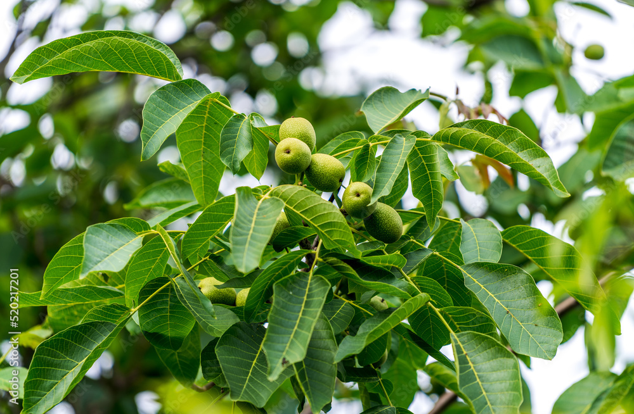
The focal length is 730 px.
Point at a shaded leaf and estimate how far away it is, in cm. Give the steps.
Position in the image: (504, 149)
Edge pixels: (444, 128), (569, 194)
Size in pixels = sqrt((569 - 444)**2 + (194 - 128)**2) = 141 px
Actual size ~ 14.6 cm
Distance = focal length * actual size / size in pixels = 730 * 14.6 / 141 = 75.6 cm
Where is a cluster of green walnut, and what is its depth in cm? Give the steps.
Position in the image: (331, 181)
Edge pixels: (280, 135), (397, 239)
Size in pixels = sqrt((397 - 280)**2 + (239 - 135)**2) = 157 px
Actual size ~ 16.6 cm
Distance = focal length * actual size / size in pixels = 730 * 16.6 / 157 = 77.2 cm
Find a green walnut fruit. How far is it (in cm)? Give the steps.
Position in the image: (384, 224)
Edge pixels: (374, 211), (397, 239)
Size in pixels = sqrt((397 - 374)**2 + (239 - 211)**2) = 36 px
Actual size ~ 3.9 cm
Distance = focal length * actual size / size in pixels = 730 * 3.9 / 36 = 79.1 cm
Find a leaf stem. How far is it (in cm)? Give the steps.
Position in the image: (149, 297)
Edge pixels: (130, 313), (171, 280)
Size in pixels = sqrt((171 - 130)**2 + (313 - 280)**2) = 53 px
Actual size ~ 5.4 cm
Distance = focal length * actual size / size in pixels = 730 * 5.4 / 53 = 74.4 cm
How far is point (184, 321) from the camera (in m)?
0.753
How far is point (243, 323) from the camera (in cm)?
71.4
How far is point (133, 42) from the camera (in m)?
0.764
